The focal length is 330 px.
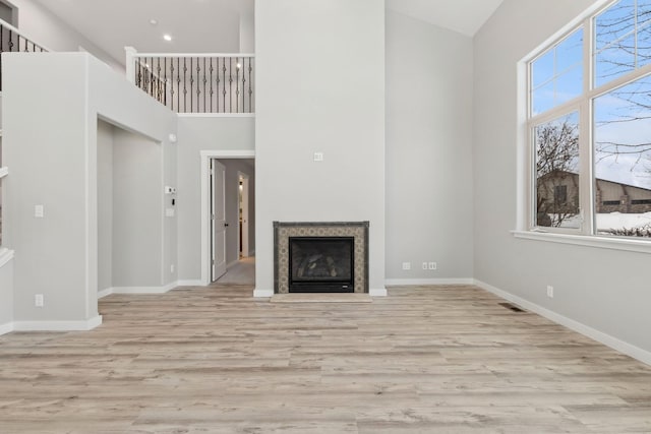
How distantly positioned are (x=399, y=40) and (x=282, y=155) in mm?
2783

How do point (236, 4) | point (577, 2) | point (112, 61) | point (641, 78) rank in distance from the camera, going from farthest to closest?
1. point (112, 61)
2. point (236, 4)
3. point (577, 2)
4. point (641, 78)

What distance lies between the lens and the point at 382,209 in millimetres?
4738

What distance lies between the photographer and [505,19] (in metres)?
4.50

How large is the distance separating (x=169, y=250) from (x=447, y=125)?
15.9ft

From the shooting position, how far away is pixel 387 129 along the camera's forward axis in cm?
538

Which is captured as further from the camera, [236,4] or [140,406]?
[236,4]

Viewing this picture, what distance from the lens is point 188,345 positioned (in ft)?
9.66

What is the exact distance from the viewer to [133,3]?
20.9 feet

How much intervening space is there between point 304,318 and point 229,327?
0.81 metres

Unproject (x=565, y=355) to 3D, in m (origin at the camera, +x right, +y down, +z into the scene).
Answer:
(1.97, 1.14, 2.71)

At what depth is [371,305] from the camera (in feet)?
13.9

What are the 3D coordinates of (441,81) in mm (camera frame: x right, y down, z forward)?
(1899, -2206, 5379)

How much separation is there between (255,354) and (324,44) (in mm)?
4123

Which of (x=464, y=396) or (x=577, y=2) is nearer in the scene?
(x=464, y=396)

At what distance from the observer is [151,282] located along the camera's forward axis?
4.87 metres

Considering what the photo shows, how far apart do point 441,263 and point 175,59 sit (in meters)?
9.17

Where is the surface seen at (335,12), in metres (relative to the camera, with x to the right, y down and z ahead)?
(0.14, -2.90, 4.68)

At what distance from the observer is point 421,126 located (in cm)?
538

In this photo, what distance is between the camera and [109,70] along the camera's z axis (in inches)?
145

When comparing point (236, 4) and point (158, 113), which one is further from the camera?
point (236, 4)

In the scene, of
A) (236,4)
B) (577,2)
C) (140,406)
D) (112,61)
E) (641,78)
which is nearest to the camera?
(140,406)

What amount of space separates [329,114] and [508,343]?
350cm
